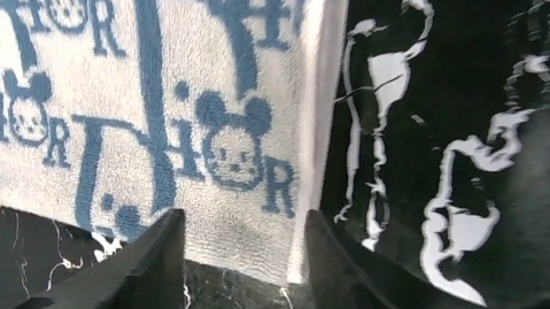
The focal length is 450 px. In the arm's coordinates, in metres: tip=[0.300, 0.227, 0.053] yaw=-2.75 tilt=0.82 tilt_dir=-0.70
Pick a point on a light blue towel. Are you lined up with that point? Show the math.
Light blue towel: at (111, 86)
Spot straight below the gripper: (273, 205)
Gap right in the image ≈ -0.071 m
Gap up in the image ≈ 0.046 m
Image right, in the arm's axes = (cos(yaw), sin(yaw)) = (cos(-2.75), sin(-2.75)) = (-0.924, -0.382)
Image up, in the arm's axes = (-sin(yaw), cos(yaw)) = (0.382, -0.924)
Move = gap right × image right + gap up × image up = -0.071 × (-0.924, -0.382) + 0.046 × (0.382, -0.924) = (0.083, -0.015) m
Goal = tip + move = (0.300, 0.227) + (0.083, -0.015) = (0.383, 0.212) m
Length of the move = √(0.083² + (-0.015)²) = 0.084 m
Lined up (within 0.02 m)? 0.084 ≥ 0.02, so no
